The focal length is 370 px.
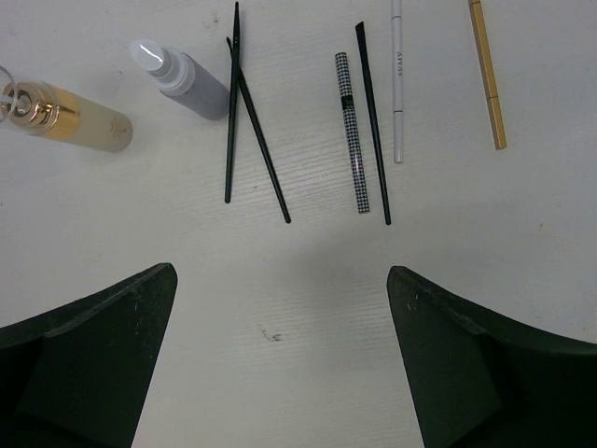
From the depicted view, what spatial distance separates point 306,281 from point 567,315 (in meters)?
0.208

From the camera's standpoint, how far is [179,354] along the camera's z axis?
32.5 centimetres

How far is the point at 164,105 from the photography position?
313 millimetres

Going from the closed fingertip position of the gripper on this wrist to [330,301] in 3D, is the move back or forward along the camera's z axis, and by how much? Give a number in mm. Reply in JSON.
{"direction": "forward", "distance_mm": 156}

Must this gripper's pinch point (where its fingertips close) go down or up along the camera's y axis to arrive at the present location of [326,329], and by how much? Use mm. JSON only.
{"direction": "down", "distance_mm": 67}

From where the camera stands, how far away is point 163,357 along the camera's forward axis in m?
0.327

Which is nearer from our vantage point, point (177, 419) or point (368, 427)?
point (368, 427)

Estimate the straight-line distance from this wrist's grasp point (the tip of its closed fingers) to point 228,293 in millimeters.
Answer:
179

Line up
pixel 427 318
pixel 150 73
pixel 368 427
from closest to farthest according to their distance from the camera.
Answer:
pixel 427 318
pixel 150 73
pixel 368 427

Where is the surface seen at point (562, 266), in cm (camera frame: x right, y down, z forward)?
(21.0, 2.9, 28.2)

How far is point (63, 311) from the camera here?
9.3 centimetres

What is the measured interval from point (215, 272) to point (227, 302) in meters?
0.029

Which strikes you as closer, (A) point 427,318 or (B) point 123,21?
(A) point 427,318

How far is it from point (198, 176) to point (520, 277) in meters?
0.276

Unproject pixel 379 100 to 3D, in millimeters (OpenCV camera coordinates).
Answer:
(68, -104, 292)

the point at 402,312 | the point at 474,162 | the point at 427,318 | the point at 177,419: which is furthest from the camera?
the point at 177,419

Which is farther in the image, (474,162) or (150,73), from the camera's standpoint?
(474,162)

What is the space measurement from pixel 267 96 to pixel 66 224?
0.216 meters

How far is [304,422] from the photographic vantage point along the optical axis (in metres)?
0.315

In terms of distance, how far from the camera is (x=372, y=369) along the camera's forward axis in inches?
12.00

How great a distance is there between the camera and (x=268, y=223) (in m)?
0.308

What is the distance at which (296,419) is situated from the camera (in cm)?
31.5

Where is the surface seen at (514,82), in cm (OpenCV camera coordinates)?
(17.0, -11.4, 27.8)

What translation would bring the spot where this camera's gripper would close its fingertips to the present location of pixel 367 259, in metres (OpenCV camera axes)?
(0.065, 0.007, 0.151)

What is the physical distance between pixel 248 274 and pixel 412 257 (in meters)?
0.137

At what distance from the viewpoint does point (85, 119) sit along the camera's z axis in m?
0.259

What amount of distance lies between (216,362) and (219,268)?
84mm
